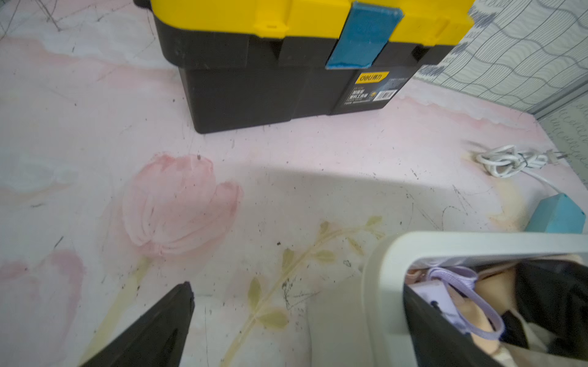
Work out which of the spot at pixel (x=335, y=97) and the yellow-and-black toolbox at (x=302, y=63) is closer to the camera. The yellow-and-black toolbox at (x=302, y=63).
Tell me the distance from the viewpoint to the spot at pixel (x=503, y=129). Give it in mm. 501 millimeters.
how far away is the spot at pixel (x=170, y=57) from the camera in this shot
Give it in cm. 15.1 centimeters.
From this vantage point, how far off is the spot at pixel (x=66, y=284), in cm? 16.2 centimeters.
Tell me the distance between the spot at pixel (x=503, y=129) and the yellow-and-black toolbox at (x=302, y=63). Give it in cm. 59.0 centimeters.
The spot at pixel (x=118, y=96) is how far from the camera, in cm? 24.5 centimeters.
